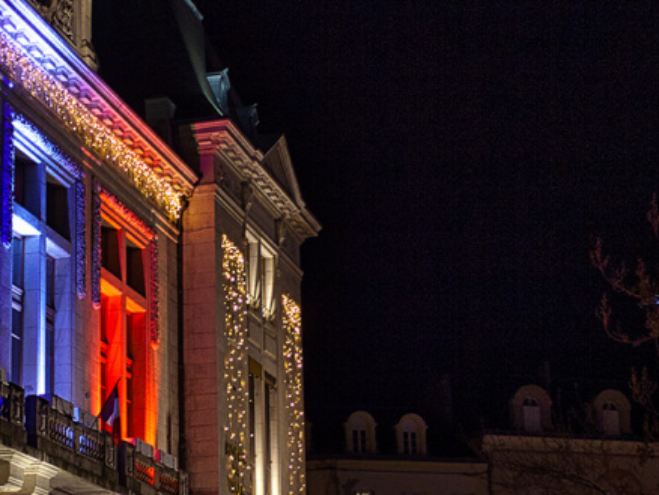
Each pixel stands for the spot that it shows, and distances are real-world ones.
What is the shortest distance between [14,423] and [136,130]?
11.1m

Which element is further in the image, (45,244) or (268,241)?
(268,241)

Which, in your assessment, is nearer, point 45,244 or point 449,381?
point 45,244

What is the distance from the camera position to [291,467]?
49.9 metres

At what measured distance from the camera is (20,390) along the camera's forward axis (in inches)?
1197

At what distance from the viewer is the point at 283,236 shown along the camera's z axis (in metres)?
51.4

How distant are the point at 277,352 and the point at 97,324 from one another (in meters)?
13.7

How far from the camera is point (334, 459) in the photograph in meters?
65.9

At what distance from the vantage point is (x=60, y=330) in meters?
35.2

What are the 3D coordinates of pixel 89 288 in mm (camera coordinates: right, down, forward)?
(-5418, 919, 36433)

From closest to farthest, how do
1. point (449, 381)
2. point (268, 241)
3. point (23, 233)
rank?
point (23, 233) → point (268, 241) → point (449, 381)

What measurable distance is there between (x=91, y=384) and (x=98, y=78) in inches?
272

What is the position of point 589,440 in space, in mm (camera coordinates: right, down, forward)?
(8408, 6269, 53779)

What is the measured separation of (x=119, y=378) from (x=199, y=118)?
922 cm

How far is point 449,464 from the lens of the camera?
219 ft

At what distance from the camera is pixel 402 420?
6924cm

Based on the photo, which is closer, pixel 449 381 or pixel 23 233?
pixel 23 233

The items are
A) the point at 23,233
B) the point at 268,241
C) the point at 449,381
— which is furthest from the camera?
the point at 449,381

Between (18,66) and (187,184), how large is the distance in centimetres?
994

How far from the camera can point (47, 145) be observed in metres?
34.9

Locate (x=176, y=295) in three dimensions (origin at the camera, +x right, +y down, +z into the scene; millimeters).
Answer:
(-4053, 1279, 42972)

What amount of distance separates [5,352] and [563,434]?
135ft

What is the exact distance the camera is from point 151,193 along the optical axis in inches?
1636
